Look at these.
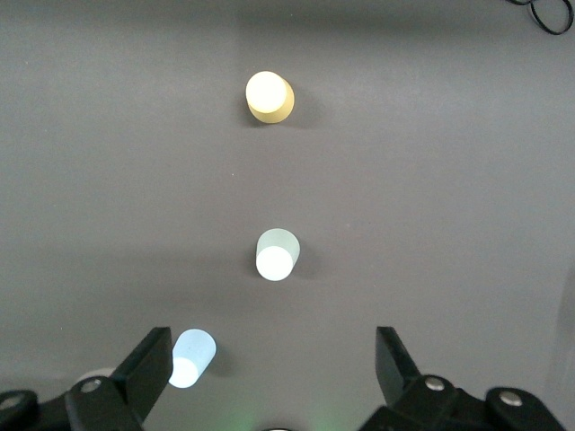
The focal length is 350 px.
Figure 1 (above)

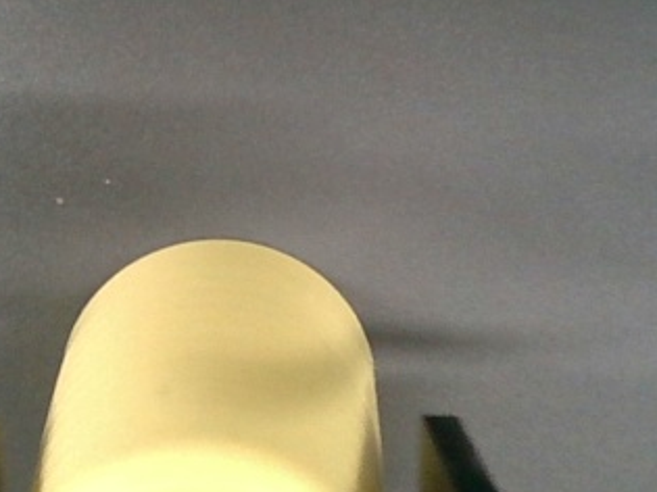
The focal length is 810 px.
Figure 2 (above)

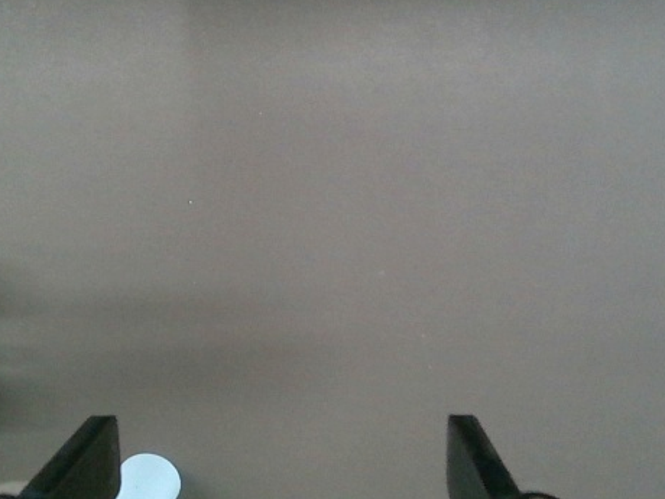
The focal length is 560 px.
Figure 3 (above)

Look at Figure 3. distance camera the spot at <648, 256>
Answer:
The depth is 61.6 cm.
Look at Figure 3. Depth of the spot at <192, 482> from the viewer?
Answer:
Maybe 65.4 cm.
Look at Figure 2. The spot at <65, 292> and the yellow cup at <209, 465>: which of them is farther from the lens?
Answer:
It's the spot at <65, 292>.
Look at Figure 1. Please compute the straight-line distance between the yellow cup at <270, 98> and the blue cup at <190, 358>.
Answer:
Somewhere around 43.7 cm.
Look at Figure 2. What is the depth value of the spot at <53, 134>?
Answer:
Somewhere near 18.1 cm.
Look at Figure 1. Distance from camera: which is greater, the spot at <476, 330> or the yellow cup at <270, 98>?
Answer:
The spot at <476, 330> is the more distant one.
